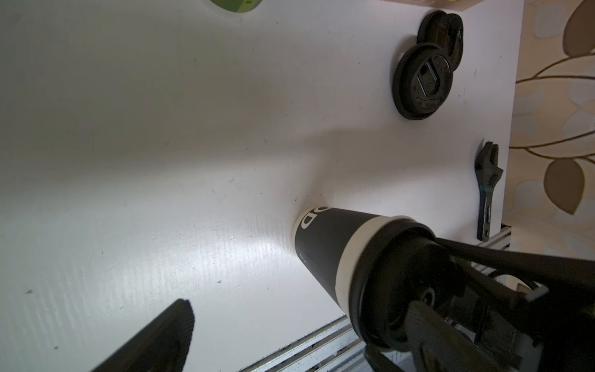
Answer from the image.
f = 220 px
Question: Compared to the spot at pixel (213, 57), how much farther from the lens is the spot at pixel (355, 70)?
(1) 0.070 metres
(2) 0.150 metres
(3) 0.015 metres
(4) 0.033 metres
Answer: (1) 0.070 metres

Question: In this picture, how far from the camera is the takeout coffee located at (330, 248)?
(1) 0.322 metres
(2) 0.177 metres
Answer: (2) 0.177 metres

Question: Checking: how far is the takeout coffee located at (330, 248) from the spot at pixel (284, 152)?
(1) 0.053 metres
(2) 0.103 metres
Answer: (2) 0.103 metres

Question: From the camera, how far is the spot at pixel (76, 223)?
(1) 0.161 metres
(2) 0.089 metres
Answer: (1) 0.161 metres

